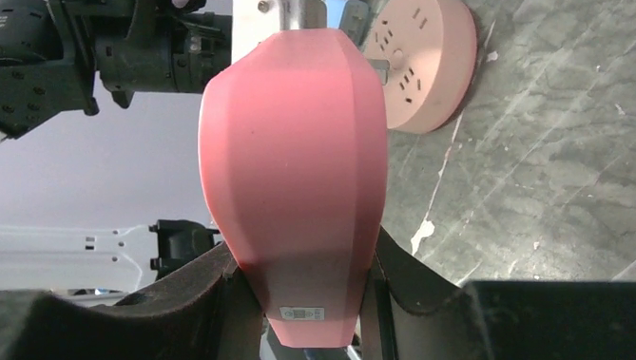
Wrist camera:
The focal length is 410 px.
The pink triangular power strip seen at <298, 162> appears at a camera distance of 7.1 centimetres.
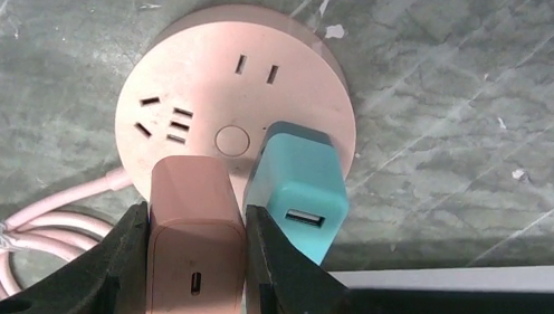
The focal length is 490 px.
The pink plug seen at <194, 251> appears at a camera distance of 12.9 centimetres.
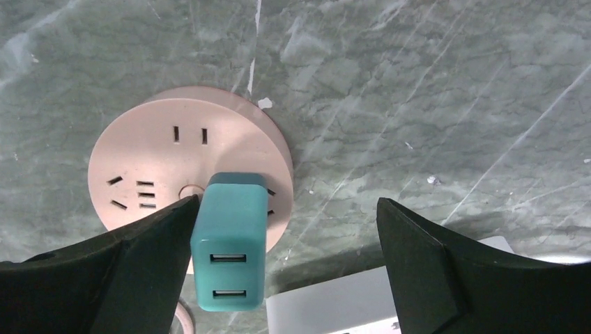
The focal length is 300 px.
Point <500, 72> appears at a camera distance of 16.3 centimetres.
